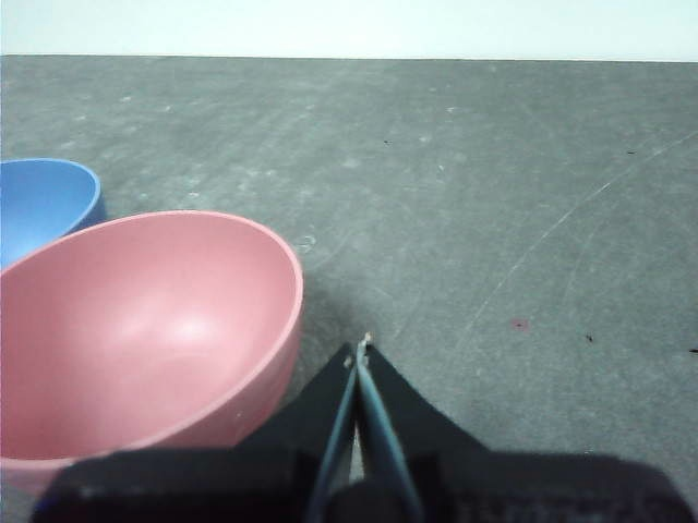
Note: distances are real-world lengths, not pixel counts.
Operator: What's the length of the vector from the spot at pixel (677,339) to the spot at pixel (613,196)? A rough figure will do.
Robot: About 6 in.
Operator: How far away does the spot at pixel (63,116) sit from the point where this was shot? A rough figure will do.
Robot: About 24 in.
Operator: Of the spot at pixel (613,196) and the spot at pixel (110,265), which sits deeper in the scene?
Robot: The spot at pixel (613,196).
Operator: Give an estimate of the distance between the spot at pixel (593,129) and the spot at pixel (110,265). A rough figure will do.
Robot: About 18 in.
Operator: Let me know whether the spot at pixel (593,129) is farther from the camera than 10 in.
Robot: Yes.
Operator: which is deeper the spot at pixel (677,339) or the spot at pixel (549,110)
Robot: The spot at pixel (549,110).
